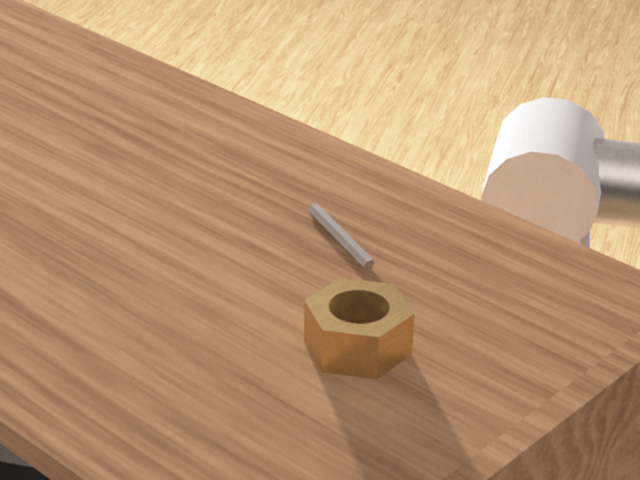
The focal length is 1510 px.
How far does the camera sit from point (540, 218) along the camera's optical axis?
0.992 m

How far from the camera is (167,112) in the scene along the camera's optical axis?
658mm

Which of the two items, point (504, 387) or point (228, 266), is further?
point (228, 266)

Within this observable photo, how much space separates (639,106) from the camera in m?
3.628

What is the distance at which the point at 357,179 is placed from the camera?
0.609m

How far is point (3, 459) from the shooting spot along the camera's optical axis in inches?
26.34

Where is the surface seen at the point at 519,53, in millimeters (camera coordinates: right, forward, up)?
(513, 3883, 480)

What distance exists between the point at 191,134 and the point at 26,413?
0.197 meters

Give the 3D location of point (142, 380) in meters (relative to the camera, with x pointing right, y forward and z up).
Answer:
(-0.058, 0.491, -0.046)

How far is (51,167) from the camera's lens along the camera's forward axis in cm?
61.4

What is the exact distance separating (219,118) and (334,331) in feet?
0.632

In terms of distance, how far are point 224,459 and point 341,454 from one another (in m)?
0.036

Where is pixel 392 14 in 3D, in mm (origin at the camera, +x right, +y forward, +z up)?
(196, 4089, 611)

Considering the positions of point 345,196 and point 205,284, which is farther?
point 345,196

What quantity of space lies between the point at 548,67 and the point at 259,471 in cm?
344.8

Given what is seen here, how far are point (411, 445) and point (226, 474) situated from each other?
5.8cm

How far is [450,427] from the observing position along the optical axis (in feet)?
1.550

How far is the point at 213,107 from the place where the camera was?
663mm

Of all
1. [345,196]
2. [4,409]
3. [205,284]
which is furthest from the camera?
[345,196]

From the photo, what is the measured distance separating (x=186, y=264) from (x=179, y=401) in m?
0.082

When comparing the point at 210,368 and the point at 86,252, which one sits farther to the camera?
the point at 86,252

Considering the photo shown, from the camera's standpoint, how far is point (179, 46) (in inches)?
152.91

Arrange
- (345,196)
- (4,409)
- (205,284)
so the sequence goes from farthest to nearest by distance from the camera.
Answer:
(345,196)
(205,284)
(4,409)
